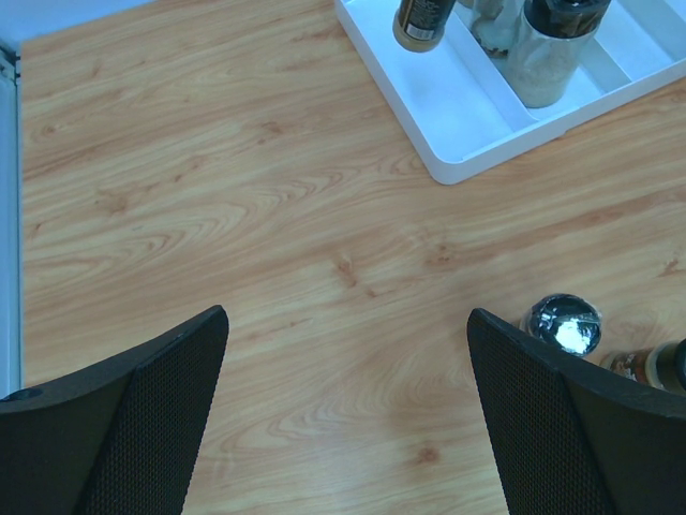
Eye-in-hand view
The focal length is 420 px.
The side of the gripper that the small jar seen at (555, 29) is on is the right.
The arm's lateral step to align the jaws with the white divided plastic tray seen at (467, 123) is 11.8cm to the right.
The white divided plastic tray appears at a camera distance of 42.0cm.
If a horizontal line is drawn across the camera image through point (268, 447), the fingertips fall above it.
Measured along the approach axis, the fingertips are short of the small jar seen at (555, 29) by 27.2cm.
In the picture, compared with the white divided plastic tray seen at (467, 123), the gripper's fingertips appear lower.
